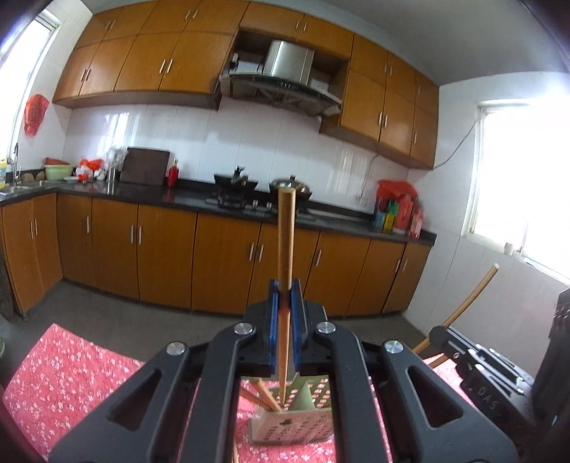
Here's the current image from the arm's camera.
The point at (172,326) is at a depth of 1.17 m.
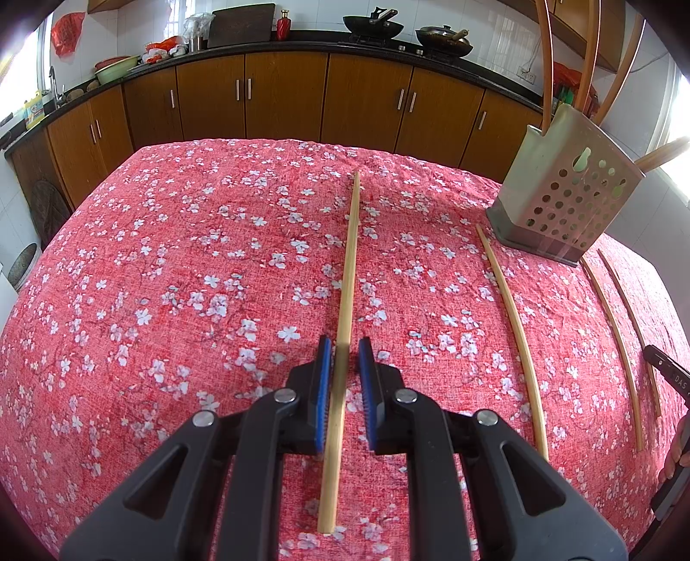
The point at (237,72) is at a depth of 0.85 m.
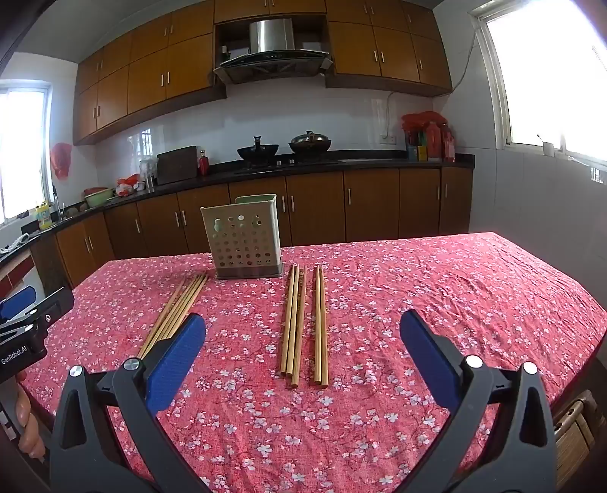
The point at (126,179) is at a depth of 1.72 m.
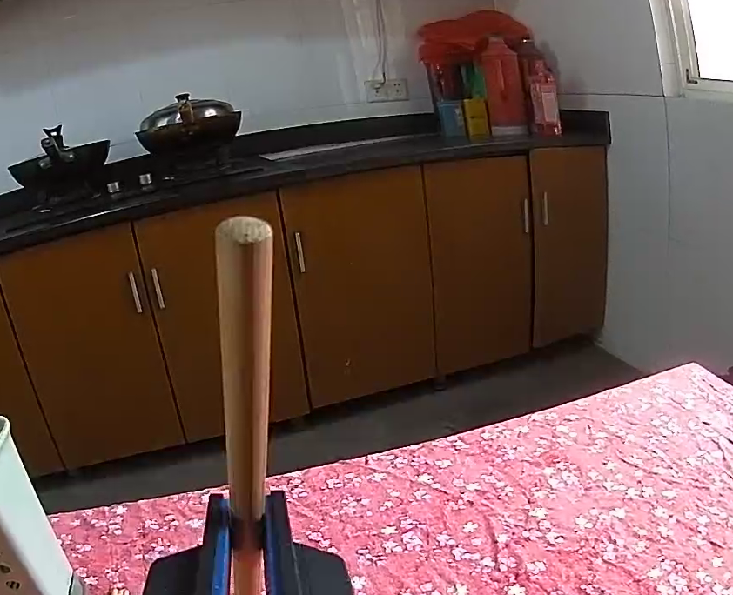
The point at (343,409) is at a depth of 1.67 m.
